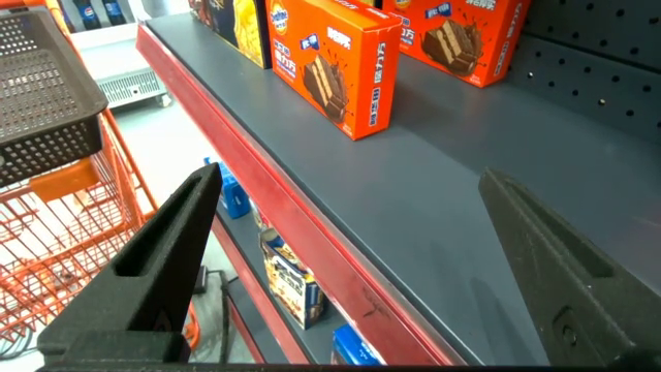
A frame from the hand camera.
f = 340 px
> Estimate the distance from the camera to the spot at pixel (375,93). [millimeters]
I'd estimate 276 millimetres.
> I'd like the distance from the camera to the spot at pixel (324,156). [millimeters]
The spot at pixel (324,156) sits about 278 millimetres away.
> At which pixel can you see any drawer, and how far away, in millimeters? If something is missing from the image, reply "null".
null
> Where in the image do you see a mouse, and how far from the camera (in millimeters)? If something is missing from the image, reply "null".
null
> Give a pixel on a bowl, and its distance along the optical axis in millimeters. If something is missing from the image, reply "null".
null
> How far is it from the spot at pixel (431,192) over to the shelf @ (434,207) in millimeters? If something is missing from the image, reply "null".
approx 14 millimetres
